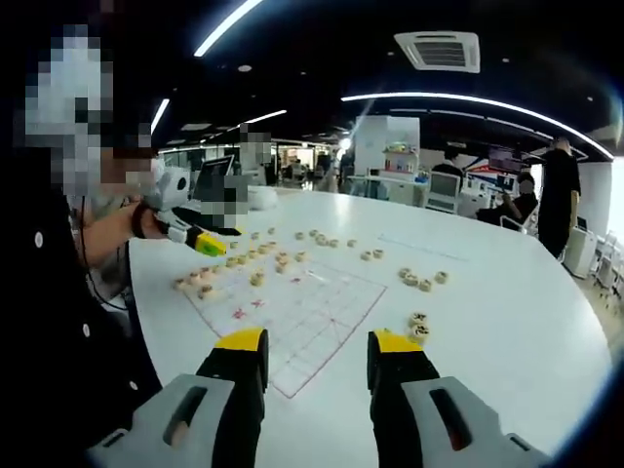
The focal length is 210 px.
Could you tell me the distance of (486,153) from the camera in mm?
3796

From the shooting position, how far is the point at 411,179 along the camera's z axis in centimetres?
348.4

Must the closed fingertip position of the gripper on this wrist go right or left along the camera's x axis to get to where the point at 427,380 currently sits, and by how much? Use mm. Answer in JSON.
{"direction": "right", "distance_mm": 28}

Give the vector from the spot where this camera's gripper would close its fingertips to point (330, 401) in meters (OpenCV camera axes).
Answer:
(0.000, 0.099, 0.017)

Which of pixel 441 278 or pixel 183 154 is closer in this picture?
pixel 441 278

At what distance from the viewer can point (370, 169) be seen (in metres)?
4.675

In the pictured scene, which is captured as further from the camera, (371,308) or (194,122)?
(194,122)

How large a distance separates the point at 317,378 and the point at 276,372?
0.140ft

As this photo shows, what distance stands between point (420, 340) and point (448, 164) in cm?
273.8

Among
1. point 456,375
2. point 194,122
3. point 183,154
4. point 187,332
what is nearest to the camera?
point 456,375

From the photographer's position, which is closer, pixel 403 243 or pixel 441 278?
pixel 441 278

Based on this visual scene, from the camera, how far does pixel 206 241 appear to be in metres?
0.271

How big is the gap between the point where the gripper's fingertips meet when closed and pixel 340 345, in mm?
115

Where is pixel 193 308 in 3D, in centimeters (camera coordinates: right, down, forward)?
(-18.9, 11.1, 25.5)

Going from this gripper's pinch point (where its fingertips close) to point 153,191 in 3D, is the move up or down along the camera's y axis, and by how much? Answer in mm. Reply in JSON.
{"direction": "up", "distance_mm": 124}

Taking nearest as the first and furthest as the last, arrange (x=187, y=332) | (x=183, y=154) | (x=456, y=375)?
(x=456, y=375)
(x=187, y=332)
(x=183, y=154)

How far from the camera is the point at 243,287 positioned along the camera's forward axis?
32.1 cm

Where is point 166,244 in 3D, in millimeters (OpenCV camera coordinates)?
(-442, 27, 478)

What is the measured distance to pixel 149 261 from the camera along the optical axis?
0.373 metres

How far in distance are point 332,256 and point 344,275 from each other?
3.12 inches

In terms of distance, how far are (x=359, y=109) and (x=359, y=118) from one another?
0.864 ft

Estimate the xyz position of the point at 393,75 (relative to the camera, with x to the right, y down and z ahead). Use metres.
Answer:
(1.283, -2.726, 2.552)

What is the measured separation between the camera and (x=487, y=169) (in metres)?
3.857

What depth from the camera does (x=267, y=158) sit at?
5.409m

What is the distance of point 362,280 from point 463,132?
6.034 meters

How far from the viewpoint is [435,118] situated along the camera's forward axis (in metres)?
4.194

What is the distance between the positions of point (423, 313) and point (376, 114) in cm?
567.1
